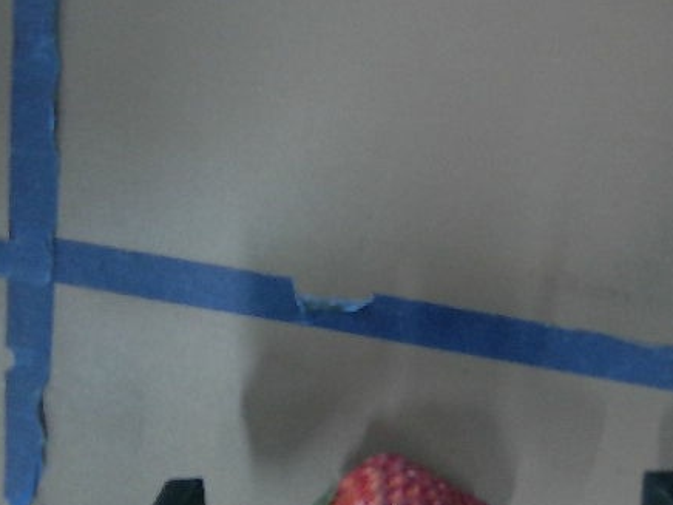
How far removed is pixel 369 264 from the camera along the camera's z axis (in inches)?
5.57

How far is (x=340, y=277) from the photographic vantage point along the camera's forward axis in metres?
0.143

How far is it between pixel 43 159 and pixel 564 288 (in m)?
0.105

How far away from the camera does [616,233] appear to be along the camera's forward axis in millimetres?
134

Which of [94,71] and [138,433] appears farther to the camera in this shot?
[138,433]

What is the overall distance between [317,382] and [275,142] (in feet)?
0.166

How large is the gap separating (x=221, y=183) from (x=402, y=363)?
0.052 m

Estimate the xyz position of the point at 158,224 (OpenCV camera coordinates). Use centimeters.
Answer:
(-3.5, -0.6, 14.3)

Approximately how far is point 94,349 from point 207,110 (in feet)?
0.188

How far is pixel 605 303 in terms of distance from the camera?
0.139m

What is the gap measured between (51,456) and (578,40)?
0.140 metres

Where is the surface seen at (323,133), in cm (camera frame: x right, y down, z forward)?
(-0.2, -2.2, 13.4)

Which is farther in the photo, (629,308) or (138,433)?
(138,433)

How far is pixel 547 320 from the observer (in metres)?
0.141

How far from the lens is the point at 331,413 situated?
153 millimetres

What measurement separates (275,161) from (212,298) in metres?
0.032

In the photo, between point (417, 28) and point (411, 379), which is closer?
point (417, 28)

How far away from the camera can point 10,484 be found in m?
0.167

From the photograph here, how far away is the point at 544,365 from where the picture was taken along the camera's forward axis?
0.473ft

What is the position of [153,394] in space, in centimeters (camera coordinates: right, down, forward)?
(-3.9, 3.0, 15.6)

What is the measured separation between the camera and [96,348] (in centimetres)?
15.4
